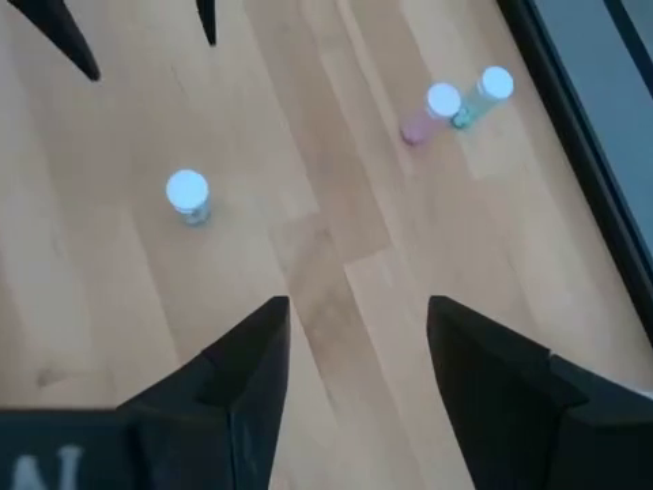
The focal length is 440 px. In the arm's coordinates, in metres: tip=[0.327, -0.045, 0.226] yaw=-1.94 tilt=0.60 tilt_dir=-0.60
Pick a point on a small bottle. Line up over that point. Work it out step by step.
Small bottle: at (427, 121)
Going straight down, the gripper lands at: (277, 335)
Gap right in the picture ~ 0.110 m
Gap up in the picture ~ 0.163 m
Picture right, in the arm's axes = (cos(yaw), sin(yaw)) = (cos(-1.94), sin(-1.94)) = (-0.361, -0.933)
Picture up, in the arm's axes = (-sin(yaw), cos(yaw)) = (0.933, -0.361)
Move = gap right * picture right + gap up * picture up = 0.110 * (-0.361, -0.933) + 0.163 * (0.933, -0.361) = (0.112, -0.161) m
Target = tip + move = (0.327, -0.045) + (0.112, -0.161) = (0.439, -0.206) m
Distance to move = sqrt(0.112**2 + (-0.161)**2) = 0.196 m
Lined up before the move (within 0.02 m)? 0.196 >= 0.02, so no
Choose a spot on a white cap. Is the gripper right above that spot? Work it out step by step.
White cap: at (185, 184)
Going straight down, the gripper lands at: (277, 335)
Gap right in the picture ~ -0.067 m
Gap up in the picture ~ 0.093 m
Picture right, in the arm's axes = (cos(yaw), sin(yaw)) = (cos(-1.94), sin(-1.94)) = (-0.361, -0.933)
Picture up, in the arm's axes = (-sin(yaw), cos(yaw)) = (0.933, -0.361)
Move = gap right * picture right + gap up * picture up = -0.067 * (-0.361, -0.933) + 0.093 * (0.933, -0.361) = (0.111, 0.029) m
Target = tip + move = (0.327, -0.045) + (0.111, 0.029) = (0.438, -0.016) m
Distance to move = sqrt(0.111**2 + 0.029**2) = 0.115 m
Lined up (within 0.02 m)? 0.115 >= 0.02, so no
